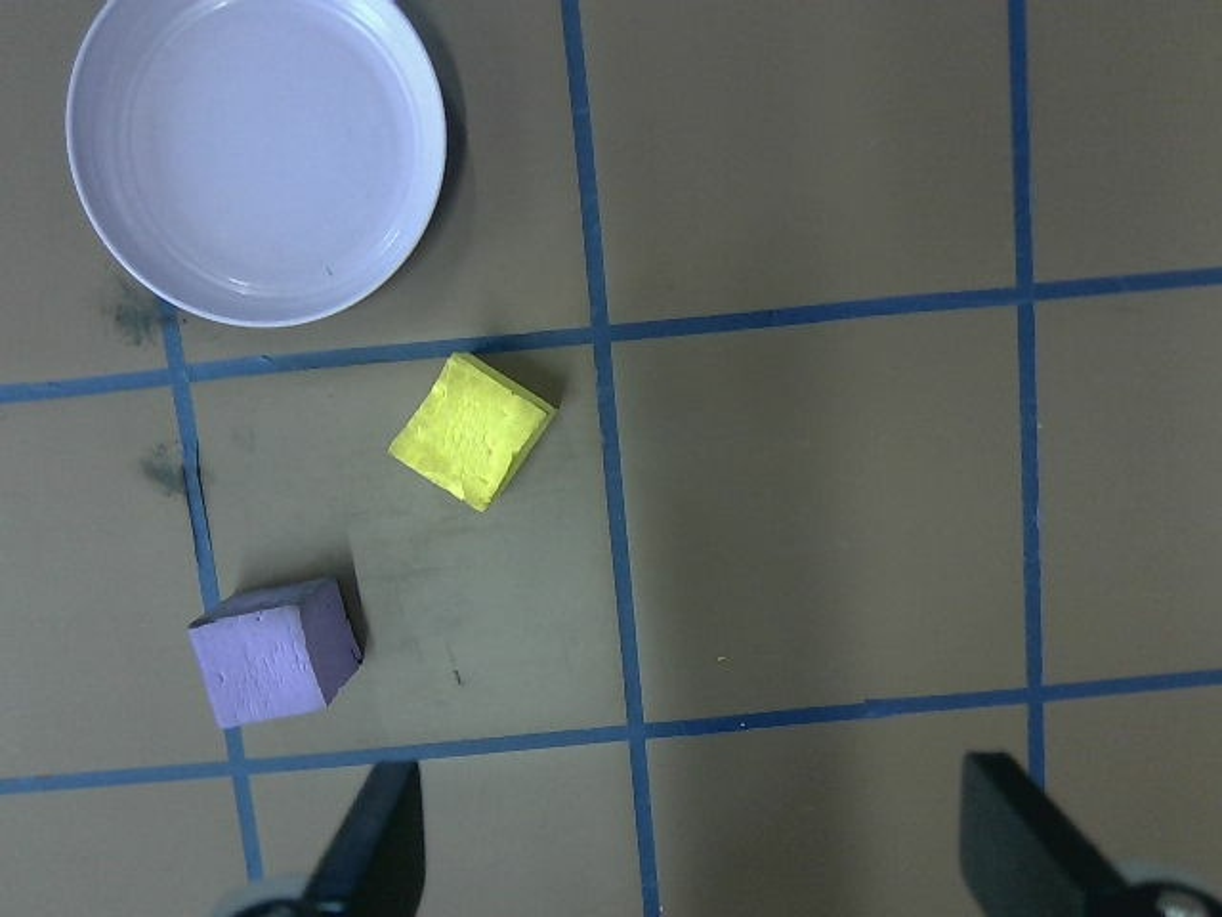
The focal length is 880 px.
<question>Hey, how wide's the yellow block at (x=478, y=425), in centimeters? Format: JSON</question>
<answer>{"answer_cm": 5.6}</answer>
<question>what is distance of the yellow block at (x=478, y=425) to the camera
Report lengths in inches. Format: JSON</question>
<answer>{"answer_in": 17.5}</answer>
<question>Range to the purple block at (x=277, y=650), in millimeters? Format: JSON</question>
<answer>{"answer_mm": 459}</answer>
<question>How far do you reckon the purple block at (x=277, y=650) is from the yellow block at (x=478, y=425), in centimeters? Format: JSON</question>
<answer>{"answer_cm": 15.9}</answer>
